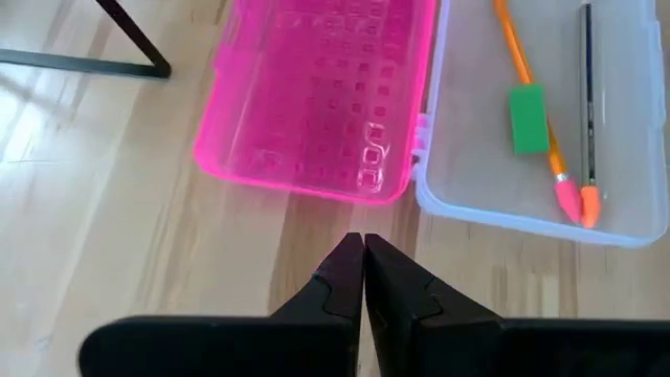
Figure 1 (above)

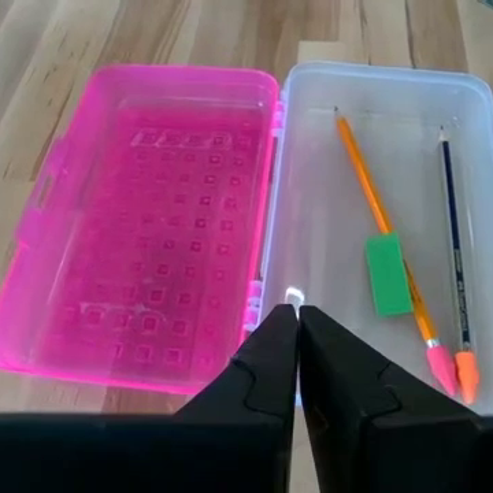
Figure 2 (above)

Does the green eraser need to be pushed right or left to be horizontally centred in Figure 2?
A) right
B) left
B
